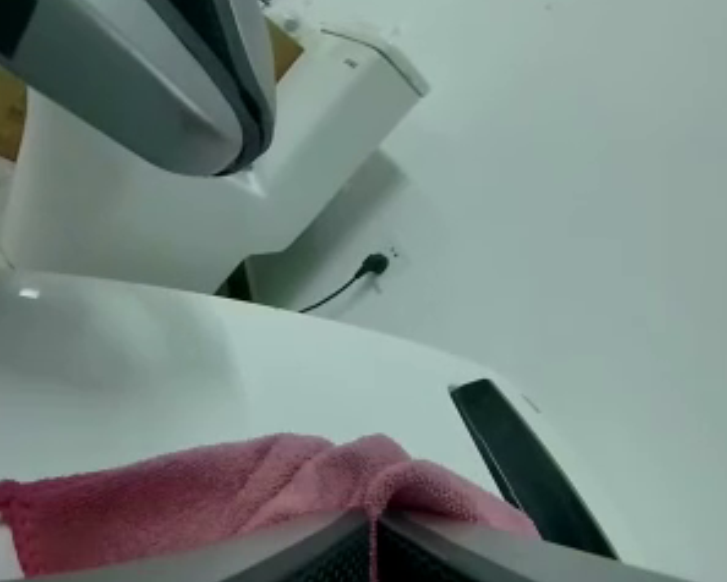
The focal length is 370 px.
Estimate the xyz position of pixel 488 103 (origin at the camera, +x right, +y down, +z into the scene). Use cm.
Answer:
(23.7, -36.3, 65.4)

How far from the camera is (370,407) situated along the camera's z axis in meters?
0.18

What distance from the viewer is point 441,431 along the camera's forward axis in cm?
20.2

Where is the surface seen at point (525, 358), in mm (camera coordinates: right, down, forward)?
(210, 86, 450)

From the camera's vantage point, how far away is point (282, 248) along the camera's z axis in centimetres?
71.5

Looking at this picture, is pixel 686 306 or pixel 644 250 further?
pixel 644 250

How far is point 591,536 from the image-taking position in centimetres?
17.1

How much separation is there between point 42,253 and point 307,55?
26.76 inches

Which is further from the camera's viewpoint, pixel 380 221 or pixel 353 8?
pixel 353 8

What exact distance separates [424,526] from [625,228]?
0.48m

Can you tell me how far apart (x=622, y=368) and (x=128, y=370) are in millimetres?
456

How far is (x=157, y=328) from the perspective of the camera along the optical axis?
0.14 m

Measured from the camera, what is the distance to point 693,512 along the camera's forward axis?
25.4cm

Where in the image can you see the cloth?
(167, 497)

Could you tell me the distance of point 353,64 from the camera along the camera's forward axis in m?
0.58

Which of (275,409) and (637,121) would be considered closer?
(275,409)

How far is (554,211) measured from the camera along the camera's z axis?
49.4cm
